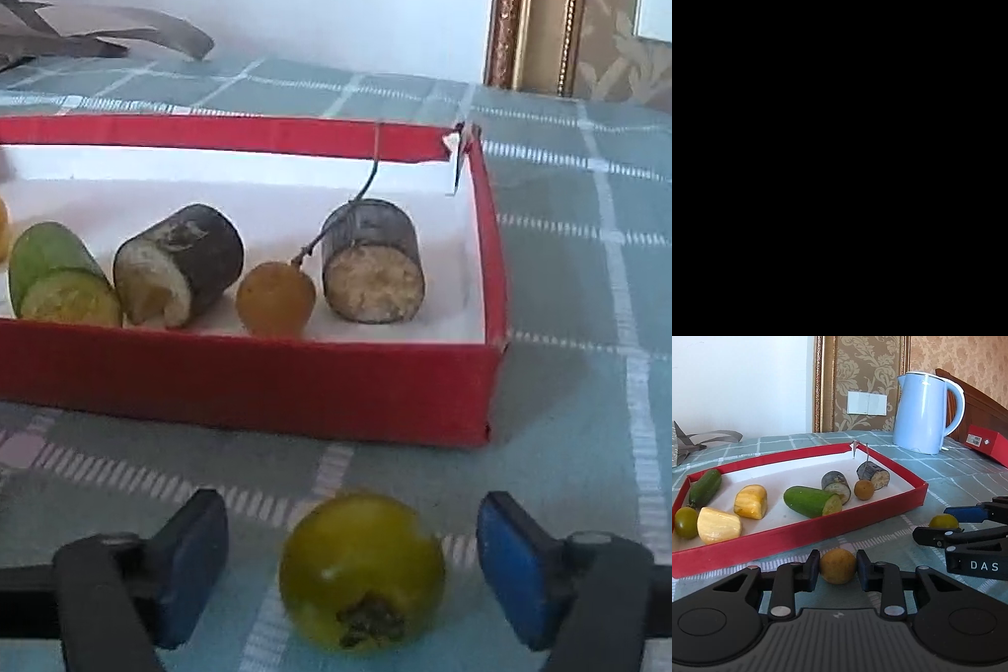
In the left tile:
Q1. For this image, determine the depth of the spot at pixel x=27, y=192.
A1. about 349mm

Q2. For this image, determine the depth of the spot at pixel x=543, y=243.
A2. about 331mm

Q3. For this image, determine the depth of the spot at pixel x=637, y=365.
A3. about 250mm

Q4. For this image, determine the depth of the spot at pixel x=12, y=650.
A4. about 137mm

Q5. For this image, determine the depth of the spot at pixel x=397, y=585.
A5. about 136mm

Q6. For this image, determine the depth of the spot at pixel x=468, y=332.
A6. about 249mm

